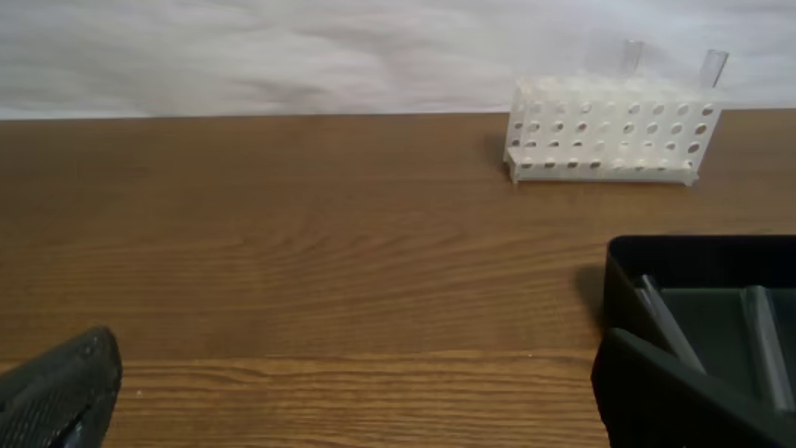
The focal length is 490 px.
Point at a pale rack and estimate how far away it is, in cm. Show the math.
Position in the image: (598, 130)
Endpoints: (508, 129), (712, 131)
Apparent span = √((712 - 508)² + (131 - 129)²) = 204 px
Actual span ≈ 18.4 cm
Depth = focal length × actual span / apparent span = 490 × 18.4 / 204 = 44.2 cm
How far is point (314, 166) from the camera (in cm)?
51.7
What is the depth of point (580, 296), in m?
0.346
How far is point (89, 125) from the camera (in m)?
0.612
